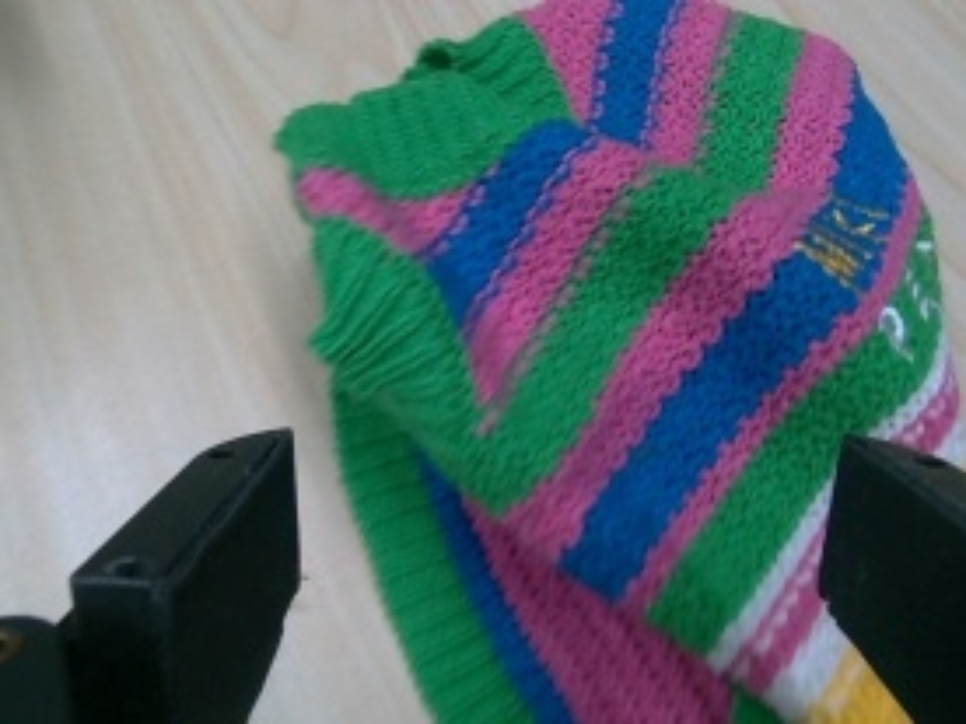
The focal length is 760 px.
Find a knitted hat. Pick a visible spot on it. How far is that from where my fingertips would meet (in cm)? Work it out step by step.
Where the fingertips would meet: at (545, 463), depth ≈ 11.2 cm
Knitted hat: at (614, 208), depth ≈ 15.4 cm
Ahead = object depth - fingertip depth = 15.4 - 11.2 = 4.2 cm
Right of the fingertips ≈ 1.7 cm
Down from the fingertips ≈ -4.9 cm
Straight-line distance = sqrt(ahead^2 + right^2 + down^2) = sqrt(4.2^2 + 1.7^2 + (-4.9)^2) = 6.7 cm
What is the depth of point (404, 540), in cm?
16.4
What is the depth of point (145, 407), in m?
0.181
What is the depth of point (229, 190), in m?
0.204
